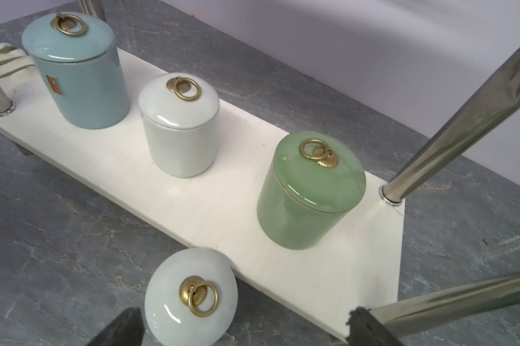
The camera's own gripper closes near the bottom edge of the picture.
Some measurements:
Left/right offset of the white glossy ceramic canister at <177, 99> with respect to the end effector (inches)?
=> Left: 2.4 in
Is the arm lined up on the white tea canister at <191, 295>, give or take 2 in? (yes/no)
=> No
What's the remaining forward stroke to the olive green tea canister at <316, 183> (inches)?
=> Approx. 4.2 in
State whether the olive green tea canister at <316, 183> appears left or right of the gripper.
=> Right
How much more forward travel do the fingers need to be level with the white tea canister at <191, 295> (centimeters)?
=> Approx. 6.8 cm
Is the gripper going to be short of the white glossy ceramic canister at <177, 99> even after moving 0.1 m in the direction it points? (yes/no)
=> Yes
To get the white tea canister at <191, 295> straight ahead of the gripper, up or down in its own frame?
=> Down
